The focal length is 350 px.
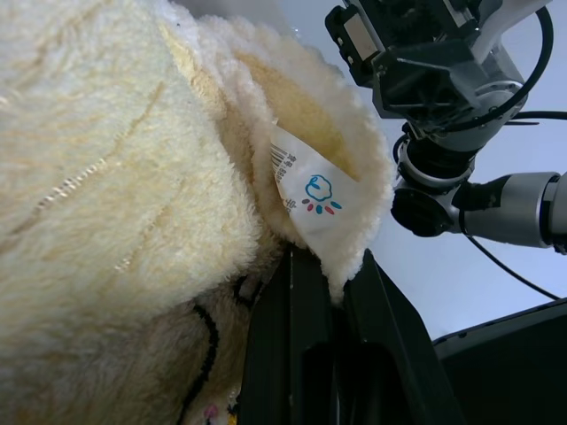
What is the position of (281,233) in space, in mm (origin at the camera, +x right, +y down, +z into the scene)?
(0, 5, 81)

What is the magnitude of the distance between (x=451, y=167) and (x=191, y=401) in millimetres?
297

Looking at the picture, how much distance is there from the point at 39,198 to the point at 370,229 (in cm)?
6.1

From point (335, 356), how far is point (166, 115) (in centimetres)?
5.5

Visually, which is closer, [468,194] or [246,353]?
[246,353]

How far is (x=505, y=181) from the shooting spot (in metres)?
0.305

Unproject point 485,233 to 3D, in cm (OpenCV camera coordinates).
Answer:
(18.4, 1.8, 31.6)

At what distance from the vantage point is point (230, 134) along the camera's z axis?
0.094m

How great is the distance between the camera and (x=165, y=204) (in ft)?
0.213

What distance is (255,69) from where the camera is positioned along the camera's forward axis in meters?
0.104

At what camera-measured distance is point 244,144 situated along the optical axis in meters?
0.093

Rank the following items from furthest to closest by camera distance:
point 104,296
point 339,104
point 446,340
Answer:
1. point 446,340
2. point 339,104
3. point 104,296

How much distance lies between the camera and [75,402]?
66 mm

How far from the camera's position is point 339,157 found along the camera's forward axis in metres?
0.092

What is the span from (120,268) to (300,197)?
4.0 cm

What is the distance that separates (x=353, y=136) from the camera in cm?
9.1

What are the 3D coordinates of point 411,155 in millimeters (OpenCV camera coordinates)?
(117, -53, 316)

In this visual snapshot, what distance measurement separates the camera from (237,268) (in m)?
0.078

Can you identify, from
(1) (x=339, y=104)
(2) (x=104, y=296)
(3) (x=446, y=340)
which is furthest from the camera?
(3) (x=446, y=340)

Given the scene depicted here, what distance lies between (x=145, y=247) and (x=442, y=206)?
31.9 centimetres

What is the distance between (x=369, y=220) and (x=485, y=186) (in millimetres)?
296

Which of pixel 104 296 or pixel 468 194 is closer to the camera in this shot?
pixel 104 296

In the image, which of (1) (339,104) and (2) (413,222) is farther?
(2) (413,222)
